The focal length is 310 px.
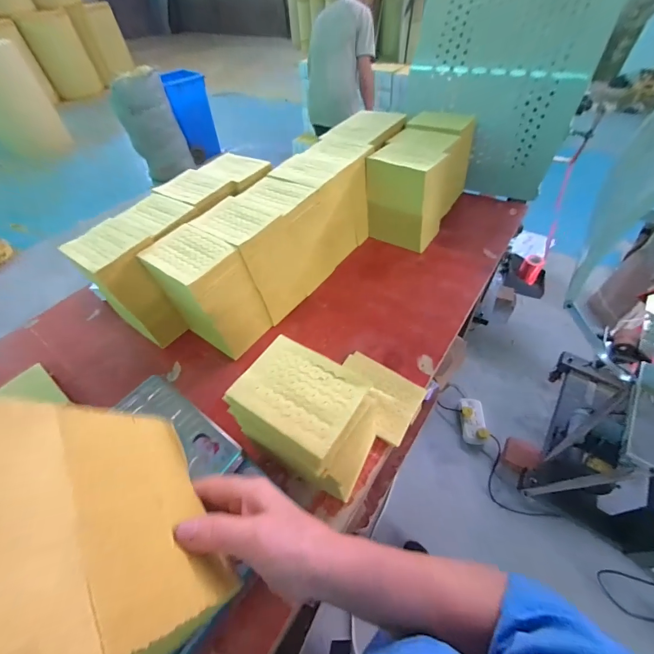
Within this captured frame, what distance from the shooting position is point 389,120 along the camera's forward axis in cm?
90.7

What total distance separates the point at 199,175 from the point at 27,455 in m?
0.729

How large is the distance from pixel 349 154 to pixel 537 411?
138.1 centimetres

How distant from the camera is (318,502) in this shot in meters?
0.483

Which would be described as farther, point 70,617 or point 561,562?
point 561,562

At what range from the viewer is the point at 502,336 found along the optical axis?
5.378 ft

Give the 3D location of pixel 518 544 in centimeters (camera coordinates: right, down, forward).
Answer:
(71.1, 80.9, 116.0)

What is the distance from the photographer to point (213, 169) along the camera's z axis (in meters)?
0.773

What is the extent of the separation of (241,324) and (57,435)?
44.1 centimetres

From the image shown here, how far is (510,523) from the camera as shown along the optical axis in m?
1.191

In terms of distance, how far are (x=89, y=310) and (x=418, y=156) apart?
882mm

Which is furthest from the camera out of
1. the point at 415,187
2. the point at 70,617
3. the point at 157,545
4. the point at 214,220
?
the point at 415,187

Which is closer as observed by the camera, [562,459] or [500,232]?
[500,232]

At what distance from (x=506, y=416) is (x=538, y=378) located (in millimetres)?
254

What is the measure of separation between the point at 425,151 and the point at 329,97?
1256 millimetres

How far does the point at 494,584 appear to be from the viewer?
290 millimetres

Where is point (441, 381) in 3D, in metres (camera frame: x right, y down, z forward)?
(0.351, 0.167, 0.955)

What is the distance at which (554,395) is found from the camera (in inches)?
56.27

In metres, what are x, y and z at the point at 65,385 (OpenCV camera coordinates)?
(-0.569, 0.127, 0.678)

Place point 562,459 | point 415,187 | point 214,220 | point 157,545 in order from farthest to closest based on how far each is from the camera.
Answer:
point 562,459 → point 415,187 → point 214,220 → point 157,545

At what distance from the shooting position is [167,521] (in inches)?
9.12

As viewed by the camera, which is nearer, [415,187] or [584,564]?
[415,187]

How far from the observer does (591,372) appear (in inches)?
49.90
